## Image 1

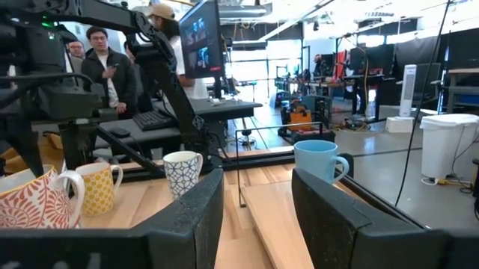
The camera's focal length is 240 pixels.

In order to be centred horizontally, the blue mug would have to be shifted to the left.
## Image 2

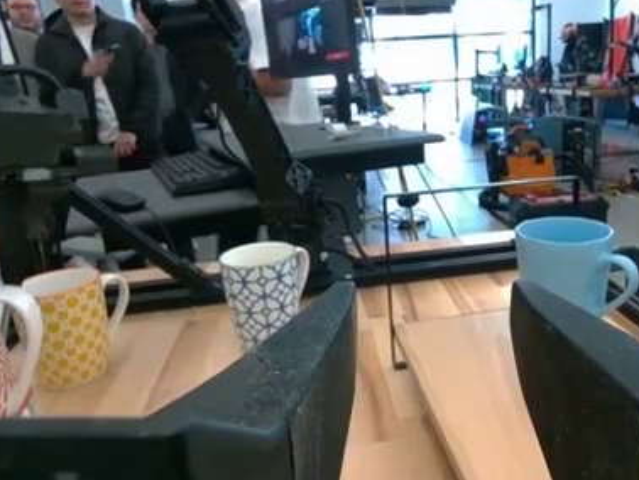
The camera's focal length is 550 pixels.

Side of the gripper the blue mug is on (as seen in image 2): right
